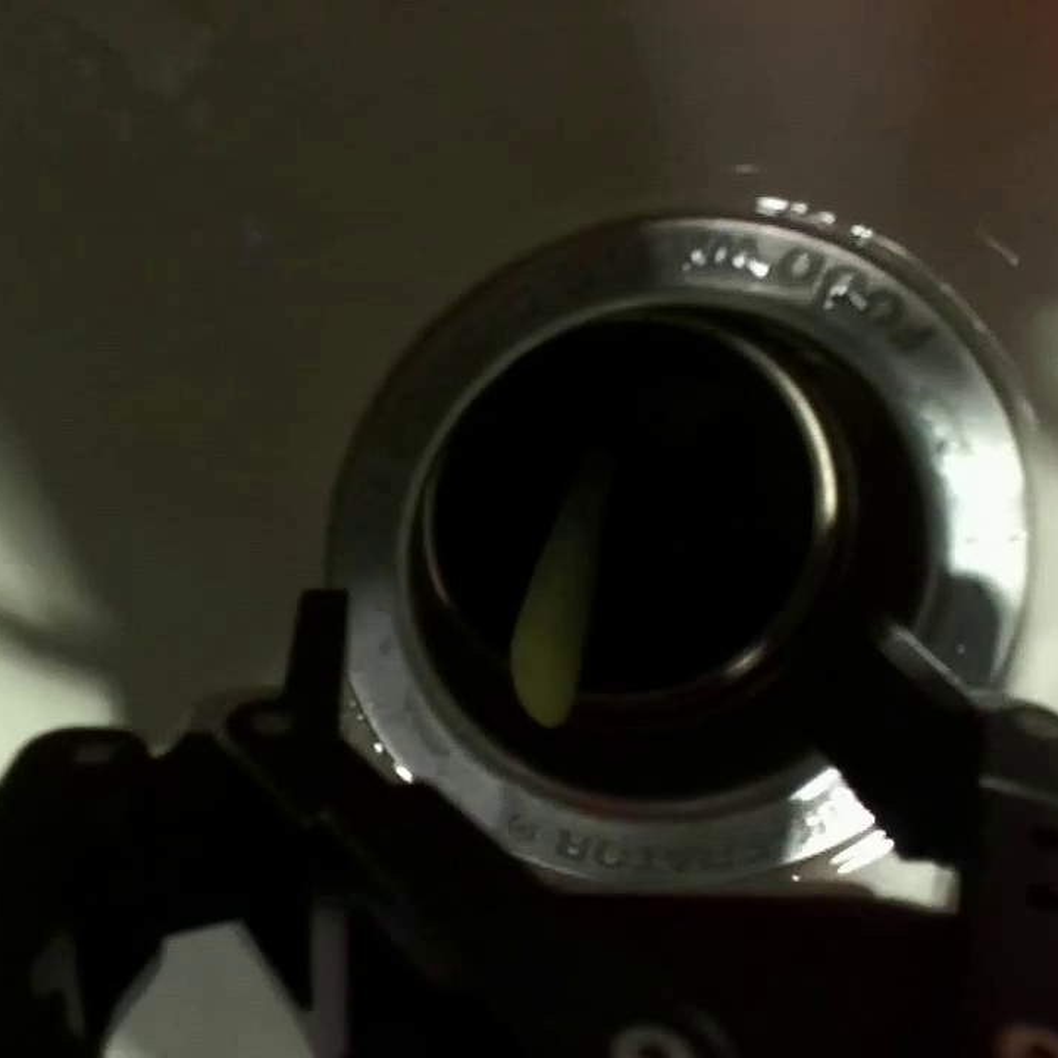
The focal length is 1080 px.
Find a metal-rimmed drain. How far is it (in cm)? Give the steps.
Pixel: (750, 347)
Edges: (337, 583), (1026, 521)
Apparent size = √((1026 - 337)² + (583 - 521)²) = 692 px
Real size ≈ 11.2 cm
Distance = focal length · real size / apparent size = 1080 · 11.2 / 692 = 17.5 cm
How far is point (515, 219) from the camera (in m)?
0.164
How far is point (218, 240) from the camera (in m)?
0.164
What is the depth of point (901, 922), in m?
0.093
